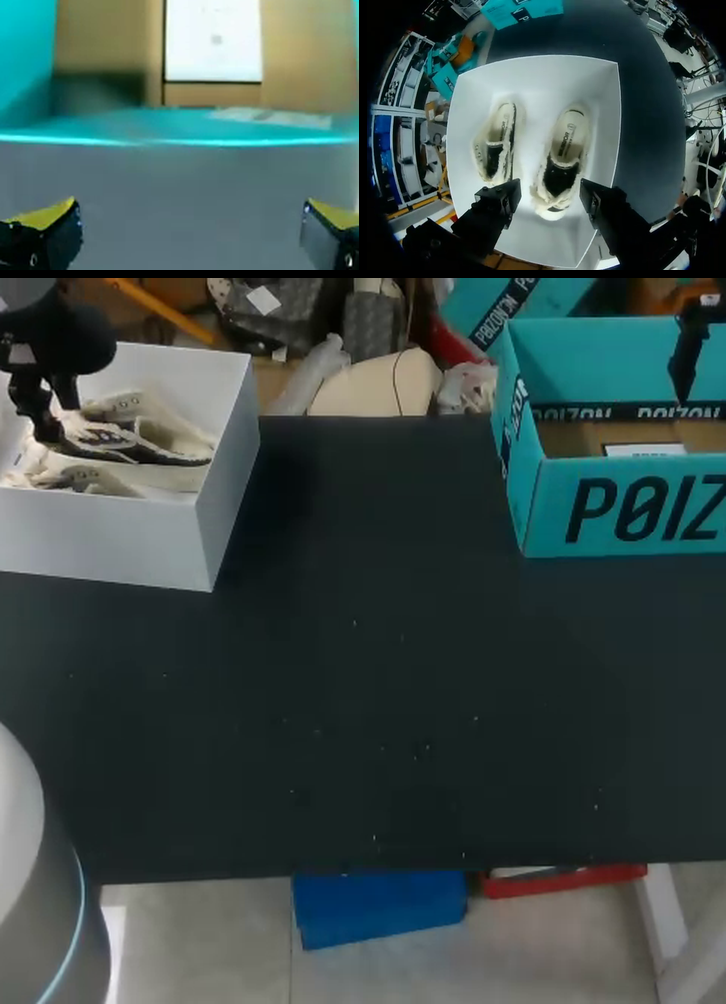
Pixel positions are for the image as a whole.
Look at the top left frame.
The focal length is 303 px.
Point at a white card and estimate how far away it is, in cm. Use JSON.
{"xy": [211, 16], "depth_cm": 34.7}
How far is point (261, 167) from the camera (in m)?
0.350
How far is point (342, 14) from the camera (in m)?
0.344
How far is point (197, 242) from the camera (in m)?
0.350
